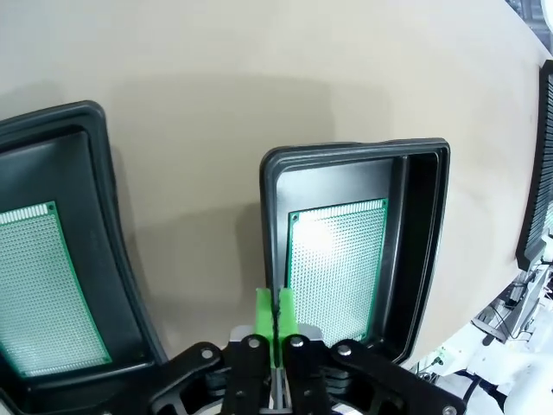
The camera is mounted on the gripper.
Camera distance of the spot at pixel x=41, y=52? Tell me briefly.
Close to 4.6 inches.
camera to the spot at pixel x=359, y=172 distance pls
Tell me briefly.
Roughly 6.3 inches.
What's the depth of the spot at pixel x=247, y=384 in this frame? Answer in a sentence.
It's about 3.5 inches away.
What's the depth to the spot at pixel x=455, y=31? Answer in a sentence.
It's about 10.4 inches away.
